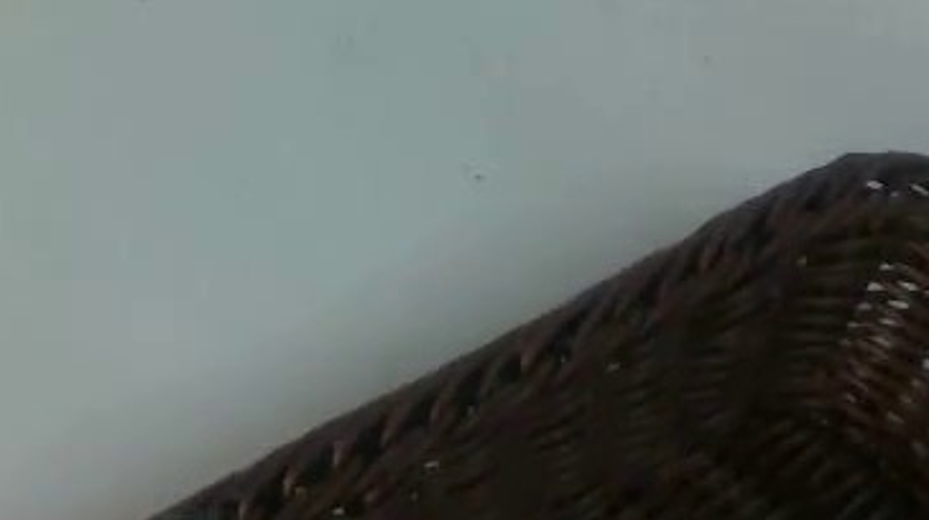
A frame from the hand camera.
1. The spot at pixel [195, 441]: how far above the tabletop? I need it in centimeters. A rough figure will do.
Its height is 0 cm.
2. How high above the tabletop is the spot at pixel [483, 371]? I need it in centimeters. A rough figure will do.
It's 7 cm up.
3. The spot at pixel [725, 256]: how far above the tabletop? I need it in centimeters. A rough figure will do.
Its height is 7 cm.
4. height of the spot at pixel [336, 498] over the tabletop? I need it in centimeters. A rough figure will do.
Its height is 7 cm.
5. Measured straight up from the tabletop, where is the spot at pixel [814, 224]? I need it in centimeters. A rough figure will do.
It's 7 cm up.
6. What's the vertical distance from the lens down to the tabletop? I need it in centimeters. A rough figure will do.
It's 38 cm up.
